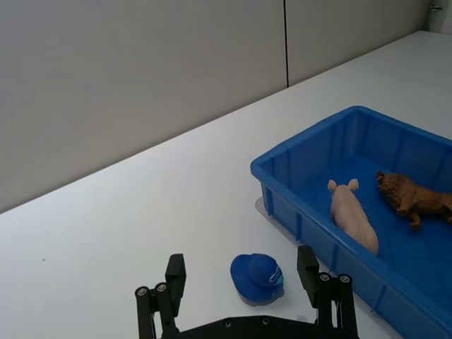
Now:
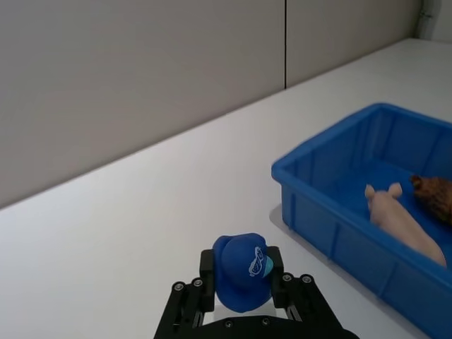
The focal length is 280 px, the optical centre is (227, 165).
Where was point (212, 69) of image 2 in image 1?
[216, 73]
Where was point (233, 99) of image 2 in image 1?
[237, 98]
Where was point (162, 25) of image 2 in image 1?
[170, 38]
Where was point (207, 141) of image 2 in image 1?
[211, 138]
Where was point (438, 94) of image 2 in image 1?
[431, 91]
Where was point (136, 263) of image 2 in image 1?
[145, 239]
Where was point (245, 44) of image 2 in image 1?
[246, 48]
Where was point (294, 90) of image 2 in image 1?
[295, 88]
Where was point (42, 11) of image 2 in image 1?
[70, 36]
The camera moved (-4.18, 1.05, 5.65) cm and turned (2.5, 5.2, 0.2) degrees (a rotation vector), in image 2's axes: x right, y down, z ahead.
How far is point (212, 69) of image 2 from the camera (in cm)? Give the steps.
Match in image 1: (216, 73)
Lens distortion: small
Corrected for the turn = (216, 73) rotated by (-2.5, -5.2, -0.2) degrees = (190, 86)
Shift in x = 190 − 212 = -22 px
Pixels from centre = 190 − 227 = -37 px
Depth = (focal length × move right − pixels from centre × move ahead) / shift = (280 × (-4.18) − (-37) × 5.65) / (-22) = (-1170.4 − (-209.05)) / (-22) = -961.35 / (-22) = 43.7 cm
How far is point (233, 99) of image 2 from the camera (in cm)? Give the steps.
Match in image 1: (237, 98)
Lens distortion: small
Corrected for the turn = (237, 98) rotated by (-2.5, -5.2, -0.2) degrees = (211, 111)
Shift in x = 211 − 233 = -22 px
Pixels from centre = 211 − 227 = -16 px
Depth = (focal length × move right − pixels from centre × move ahead) / shift = (280 × (-4.18) − (-16) × 5.65) / (-22) = (-1170.4 − (-90.4)) / (-22) = -1080 / (-22) = 49.1 cm
